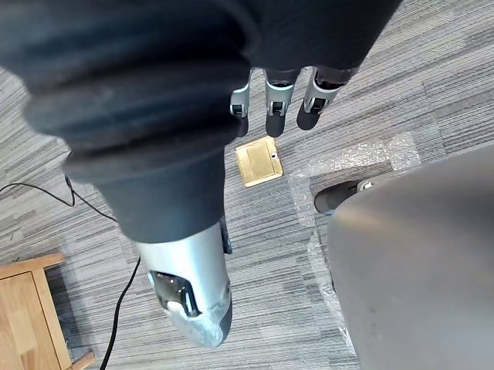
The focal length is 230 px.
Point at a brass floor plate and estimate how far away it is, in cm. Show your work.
Position in the image: (258, 163)
Endpoints: (252, 142), (265, 181)
Size in the image = sqrt((265 - 252)**2 + (181 - 142)**2) = 41 px
Real size ~ 10.9 cm
Depth = focal length * real size / size in the image = 230 * 10.9 / 41 = 61.1 cm
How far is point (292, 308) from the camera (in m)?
0.607
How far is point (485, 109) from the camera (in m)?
0.483
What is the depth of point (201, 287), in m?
0.077
